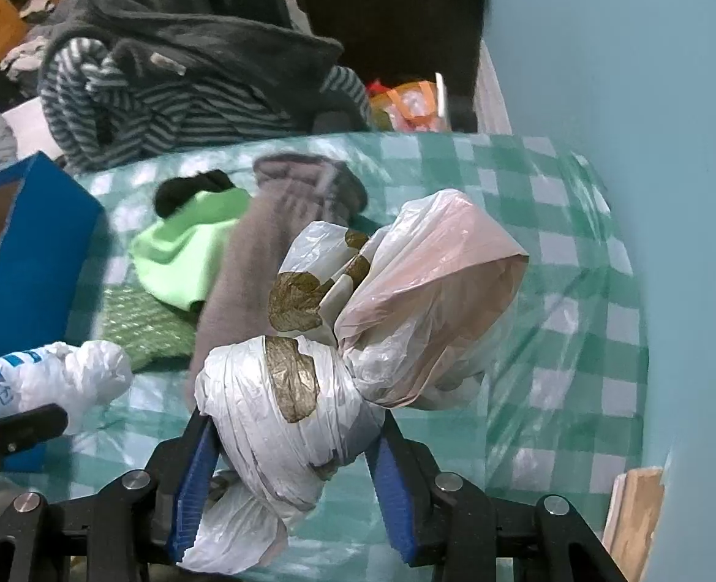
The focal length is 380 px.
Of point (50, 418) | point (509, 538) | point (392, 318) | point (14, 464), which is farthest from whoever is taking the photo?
point (14, 464)

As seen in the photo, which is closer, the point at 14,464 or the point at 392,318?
the point at 392,318

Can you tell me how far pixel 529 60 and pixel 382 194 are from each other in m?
0.48

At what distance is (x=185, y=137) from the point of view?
544 millimetres

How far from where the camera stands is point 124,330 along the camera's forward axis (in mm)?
276

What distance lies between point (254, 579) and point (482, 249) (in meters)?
0.27

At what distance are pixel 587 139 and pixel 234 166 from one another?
0.40 metres

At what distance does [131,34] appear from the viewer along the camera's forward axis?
1.286 feet

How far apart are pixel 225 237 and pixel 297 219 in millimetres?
61

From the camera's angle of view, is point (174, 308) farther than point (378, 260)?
Yes

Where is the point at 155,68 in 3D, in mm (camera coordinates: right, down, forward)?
(-276, -334, 422)

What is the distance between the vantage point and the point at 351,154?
34.2 cm

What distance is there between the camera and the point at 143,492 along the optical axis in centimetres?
6.2

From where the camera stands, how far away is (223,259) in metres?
0.26

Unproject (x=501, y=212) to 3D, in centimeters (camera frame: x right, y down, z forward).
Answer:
(12.5, -6.8, 30.5)

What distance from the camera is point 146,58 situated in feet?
1.35

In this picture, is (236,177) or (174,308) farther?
(236,177)

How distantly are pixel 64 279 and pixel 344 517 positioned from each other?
344mm

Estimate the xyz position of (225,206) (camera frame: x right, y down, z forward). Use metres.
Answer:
(-0.107, -0.071, 0.291)

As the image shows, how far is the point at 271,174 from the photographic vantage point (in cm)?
26.4

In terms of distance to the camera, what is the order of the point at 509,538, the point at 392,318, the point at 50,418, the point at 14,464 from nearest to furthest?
1. the point at 509,538
2. the point at 392,318
3. the point at 50,418
4. the point at 14,464

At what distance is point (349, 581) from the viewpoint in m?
0.21

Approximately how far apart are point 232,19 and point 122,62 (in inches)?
7.10
